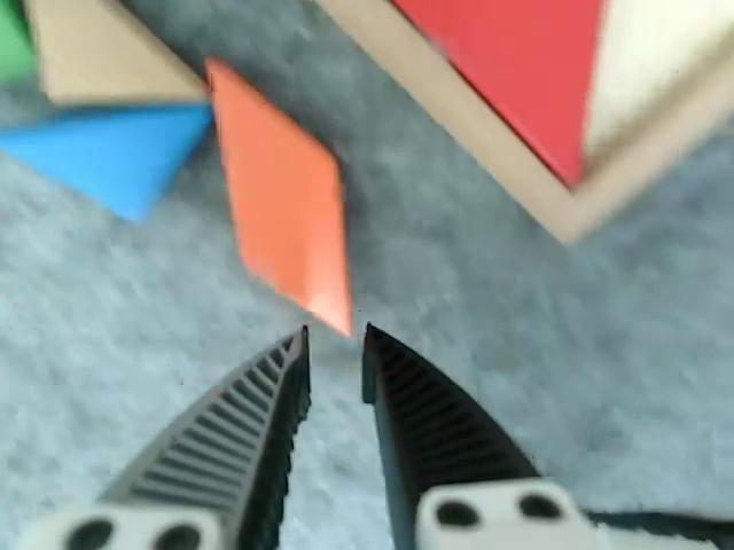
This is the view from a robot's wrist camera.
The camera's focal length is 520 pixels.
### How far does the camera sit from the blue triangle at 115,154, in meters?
0.115 meters.

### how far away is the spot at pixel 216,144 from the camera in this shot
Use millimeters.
124 millimeters.

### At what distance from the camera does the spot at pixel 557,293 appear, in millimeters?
145 millimeters.

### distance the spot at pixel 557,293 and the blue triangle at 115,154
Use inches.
4.6 inches.

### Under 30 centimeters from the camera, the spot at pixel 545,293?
Yes.

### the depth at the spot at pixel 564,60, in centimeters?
10.8 centimeters.

